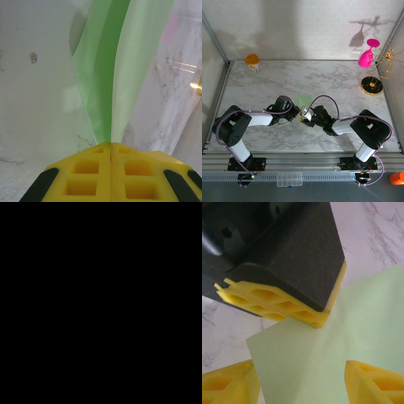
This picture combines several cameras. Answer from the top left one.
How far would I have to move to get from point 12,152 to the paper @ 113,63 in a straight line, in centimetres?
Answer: About 8.5 cm.
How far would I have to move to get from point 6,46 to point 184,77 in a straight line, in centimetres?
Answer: About 32.4 cm.
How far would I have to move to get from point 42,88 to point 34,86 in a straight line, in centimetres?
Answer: About 0.5 cm.
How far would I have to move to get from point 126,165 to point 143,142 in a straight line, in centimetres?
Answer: About 20.9 cm.
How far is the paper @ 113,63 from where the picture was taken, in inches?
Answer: It's about 4.8 in away.
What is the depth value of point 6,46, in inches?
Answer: I'd say 2.7 in.
